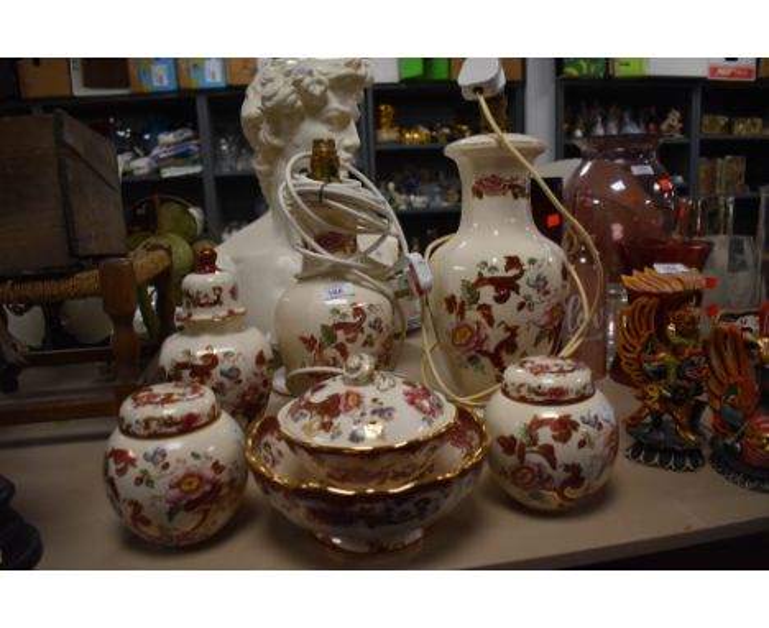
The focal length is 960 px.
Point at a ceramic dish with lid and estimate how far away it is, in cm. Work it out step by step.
Position in the image: (370, 503)
Edges: (263, 492), (474, 487)
Size in the image = sqrt((474 - 263)^2 + (492 - 487)^2) = 211 px
True size ≈ 19.3 cm
Distance = focal length * true size / size in the image = 960 * 19.3 / 211 = 87.8 cm
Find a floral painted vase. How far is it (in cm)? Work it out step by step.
Position in the image: (497, 270)
Edges: (490, 385), (497, 142)
Size in the image = sqrt((497 - 490)^2 + (385 - 142)^2) = 243 px
True size ≈ 29.1 cm
Distance = focal length * true size / size in the image = 960 * 29.1 / 243 = 115.0 cm
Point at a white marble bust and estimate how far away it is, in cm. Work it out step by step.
Position in the image: (275, 142)
Edges: (248, 319), (317, 60)
Size in the image = sqrt((317 - 248)^2 + (319 - 60)^2) = 268 px
True size ≈ 39.2 cm
Distance = focal length * true size / size in the image = 960 * 39.2 / 268 = 140.4 cm
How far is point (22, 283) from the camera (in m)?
1.189
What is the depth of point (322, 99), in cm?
135.0
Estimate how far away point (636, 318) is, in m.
1.131
